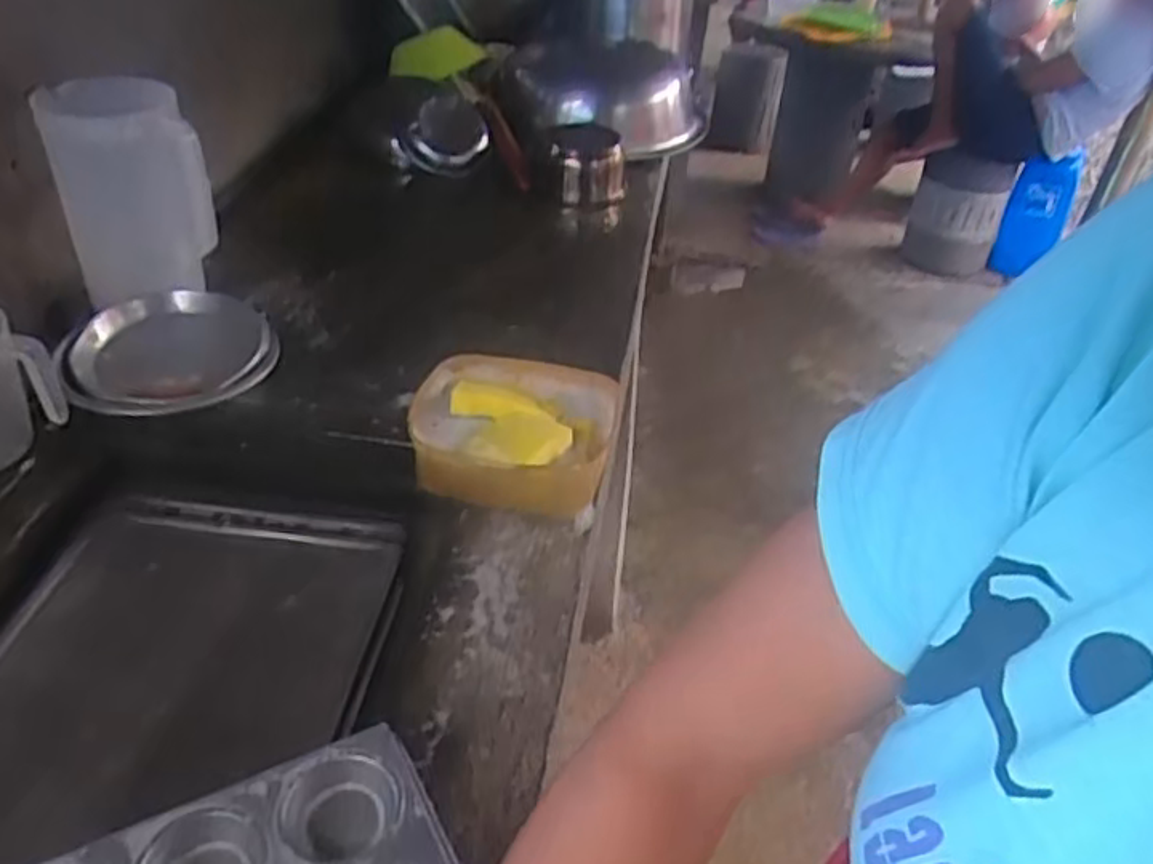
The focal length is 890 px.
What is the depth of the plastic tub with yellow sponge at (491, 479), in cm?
91.2
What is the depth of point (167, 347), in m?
0.975
